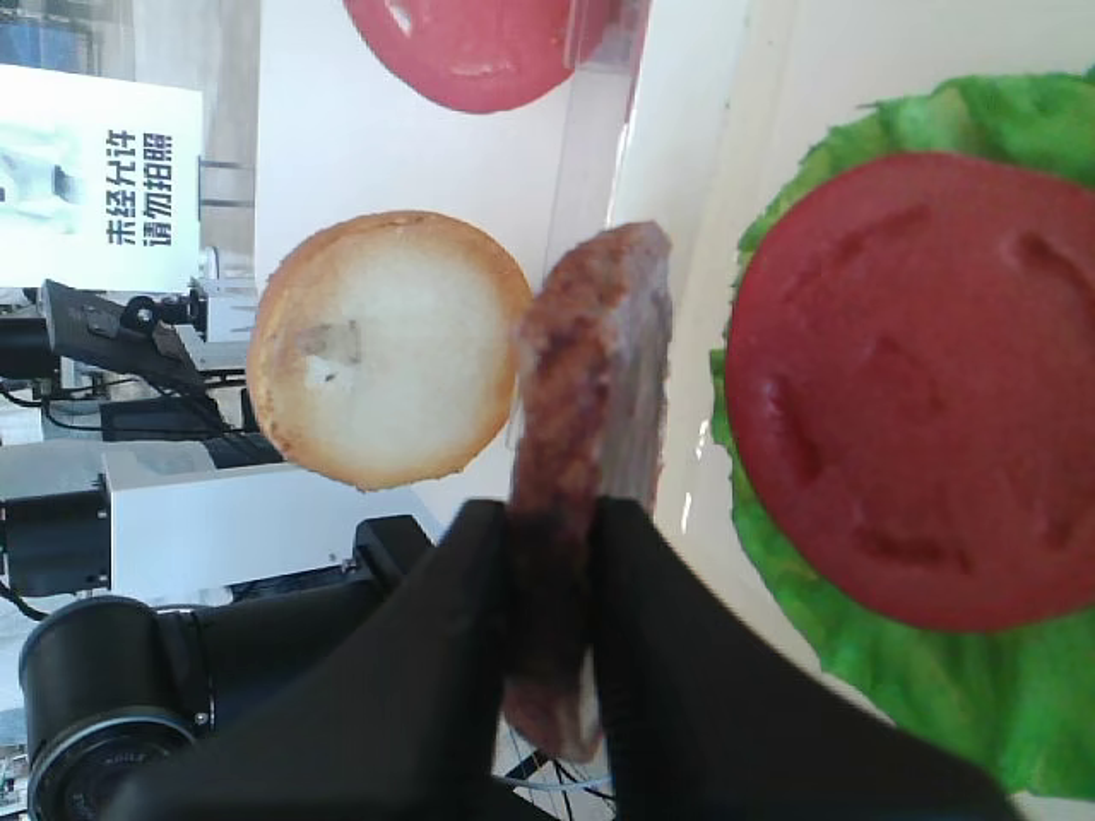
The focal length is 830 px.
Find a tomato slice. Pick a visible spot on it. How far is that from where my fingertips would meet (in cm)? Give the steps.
Where the fingertips would meet: at (549, 554), depth ≈ 12.2 cm
Tomato slice: at (911, 363), depth ≈ 14.4 cm
Forward = object depth - fingertip depth = 14.4 - 12.2 = 2.2 cm
Right of the fingertips ≈ 6.2 cm
Down from the fingertips ≈ -2.8 cm
Distance = √(forward² + right² + down²) = √(2.2² + 6.2² + (-2.8)²) = 7.1 cm
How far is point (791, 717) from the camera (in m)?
0.066
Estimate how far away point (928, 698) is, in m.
0.151
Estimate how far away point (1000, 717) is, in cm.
14.0
